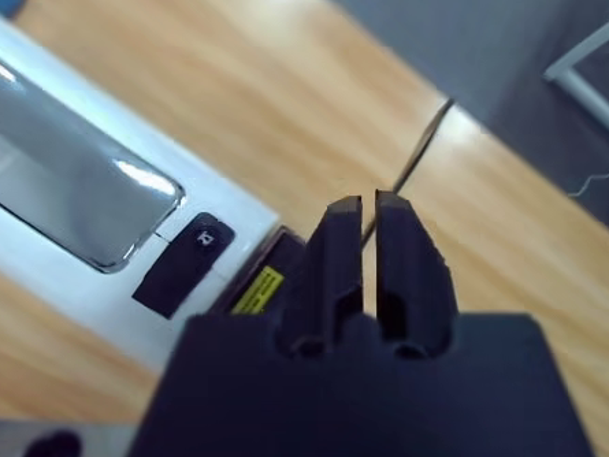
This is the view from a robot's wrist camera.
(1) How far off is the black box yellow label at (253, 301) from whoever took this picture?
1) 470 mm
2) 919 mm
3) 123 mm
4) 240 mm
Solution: 4
